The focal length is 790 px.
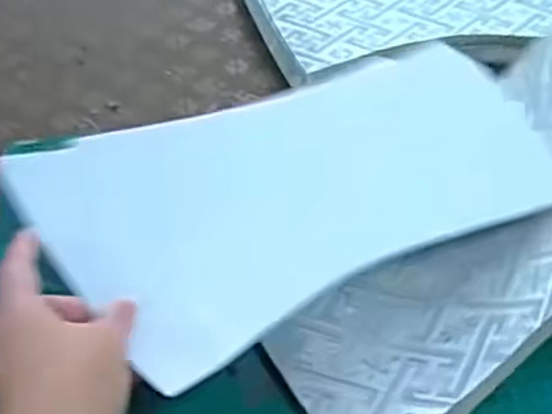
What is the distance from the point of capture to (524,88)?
20.62 inches

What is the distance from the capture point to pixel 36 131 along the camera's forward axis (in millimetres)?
632

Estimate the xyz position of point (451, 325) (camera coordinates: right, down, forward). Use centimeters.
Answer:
(9.8, 6.6, 43.8)

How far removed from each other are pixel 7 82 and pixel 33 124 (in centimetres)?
6.0

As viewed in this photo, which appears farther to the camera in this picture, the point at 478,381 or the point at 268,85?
the point at 268,85

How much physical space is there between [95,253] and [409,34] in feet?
1.067

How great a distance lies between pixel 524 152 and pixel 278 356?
0.648 feet

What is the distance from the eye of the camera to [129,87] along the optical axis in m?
0.661

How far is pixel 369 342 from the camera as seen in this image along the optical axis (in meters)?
0.449

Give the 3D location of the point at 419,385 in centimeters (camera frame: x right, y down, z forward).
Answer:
(7.7, 9.6, 41.9)

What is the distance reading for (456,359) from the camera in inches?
16.61

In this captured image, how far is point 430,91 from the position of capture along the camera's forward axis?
554 mm

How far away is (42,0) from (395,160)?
0.407 meters

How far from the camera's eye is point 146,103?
650 millimetres

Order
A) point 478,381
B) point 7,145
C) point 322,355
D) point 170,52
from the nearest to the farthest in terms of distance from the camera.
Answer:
point 478,381, point 322,355, point 7,145, point 170,52

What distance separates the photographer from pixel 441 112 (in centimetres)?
53.7

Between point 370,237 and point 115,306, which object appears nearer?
point 115,306

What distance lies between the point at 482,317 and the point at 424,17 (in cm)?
31.5

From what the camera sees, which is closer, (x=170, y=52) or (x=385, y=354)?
(x=385, y=354)

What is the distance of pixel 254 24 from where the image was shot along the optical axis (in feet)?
2.321

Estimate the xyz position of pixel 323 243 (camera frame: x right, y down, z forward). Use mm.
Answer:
(29, 22, 487)

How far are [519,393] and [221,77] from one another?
363 mm

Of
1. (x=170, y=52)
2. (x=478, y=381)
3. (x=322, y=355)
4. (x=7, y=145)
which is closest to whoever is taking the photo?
(x=478, y=381)
